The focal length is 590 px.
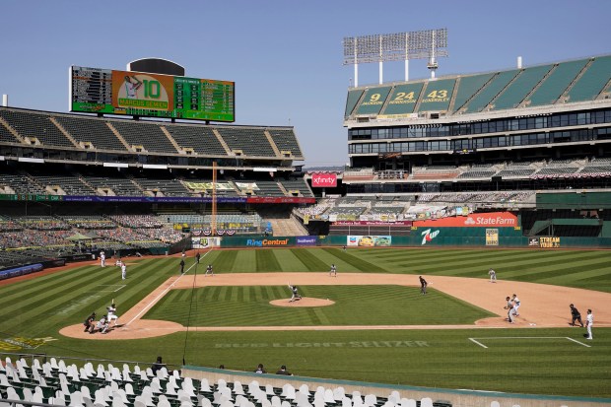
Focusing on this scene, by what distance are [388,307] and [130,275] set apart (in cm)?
2457

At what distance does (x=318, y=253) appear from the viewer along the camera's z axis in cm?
7088

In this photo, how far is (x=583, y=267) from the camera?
51500mm

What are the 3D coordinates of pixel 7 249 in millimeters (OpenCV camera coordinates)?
(-28313, 4399, 55719)

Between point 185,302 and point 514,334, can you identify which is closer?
point 514,334

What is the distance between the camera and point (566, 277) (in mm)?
46625

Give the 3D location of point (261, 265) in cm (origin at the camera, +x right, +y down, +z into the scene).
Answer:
(-436, 617, 5831)

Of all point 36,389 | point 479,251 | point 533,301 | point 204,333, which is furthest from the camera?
point 479,251

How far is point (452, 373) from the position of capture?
20.6 meters

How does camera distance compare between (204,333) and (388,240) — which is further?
(388,240)

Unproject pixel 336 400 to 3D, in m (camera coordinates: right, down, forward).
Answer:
(0.76, 4.85, 14.44)

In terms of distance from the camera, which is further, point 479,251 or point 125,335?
point 479,251

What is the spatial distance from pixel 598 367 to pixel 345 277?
28820mm

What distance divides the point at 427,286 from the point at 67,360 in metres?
27.1

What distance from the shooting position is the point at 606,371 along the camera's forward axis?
20672 millimetres

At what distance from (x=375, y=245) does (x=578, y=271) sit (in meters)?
33.1

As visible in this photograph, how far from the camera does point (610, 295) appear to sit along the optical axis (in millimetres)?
38125

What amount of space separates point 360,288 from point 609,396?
2546 centimetres

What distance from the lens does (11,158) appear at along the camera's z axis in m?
72.9

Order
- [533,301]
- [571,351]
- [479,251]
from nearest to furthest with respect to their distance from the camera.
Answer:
[571,351] < [533,301] < [479,251]

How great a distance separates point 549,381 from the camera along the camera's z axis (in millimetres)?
19453

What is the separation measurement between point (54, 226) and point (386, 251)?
130 ft

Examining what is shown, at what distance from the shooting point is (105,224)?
245 feet
